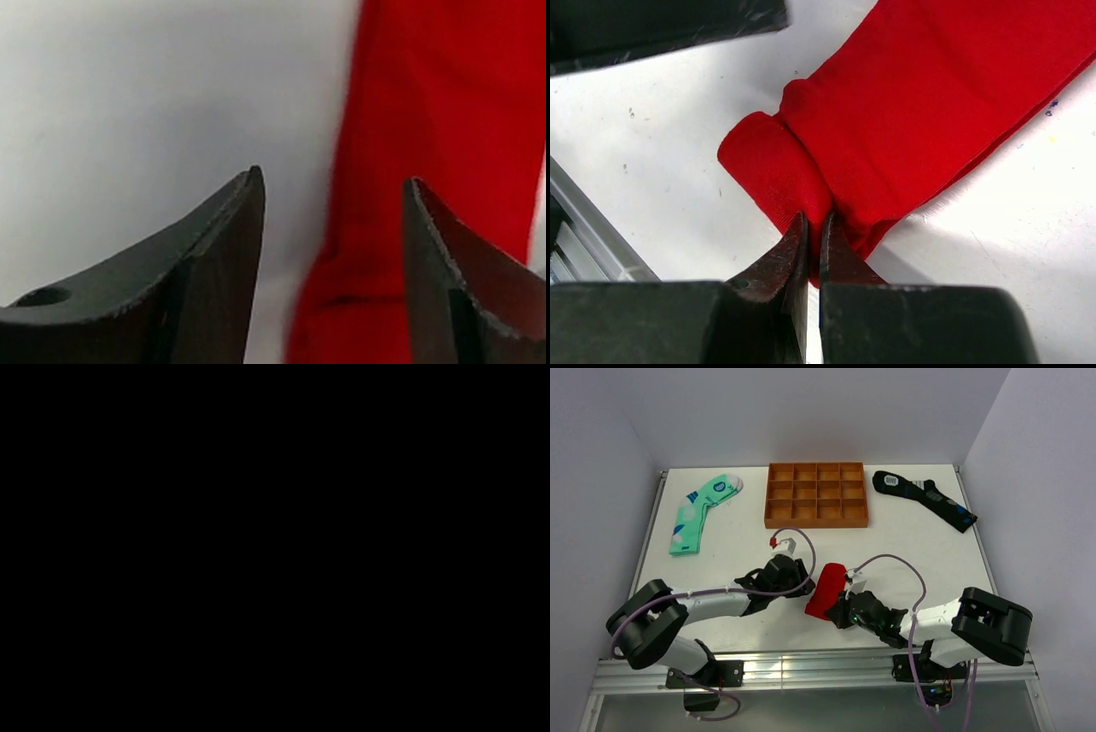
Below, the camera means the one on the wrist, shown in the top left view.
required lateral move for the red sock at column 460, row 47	right
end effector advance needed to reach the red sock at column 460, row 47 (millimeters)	64
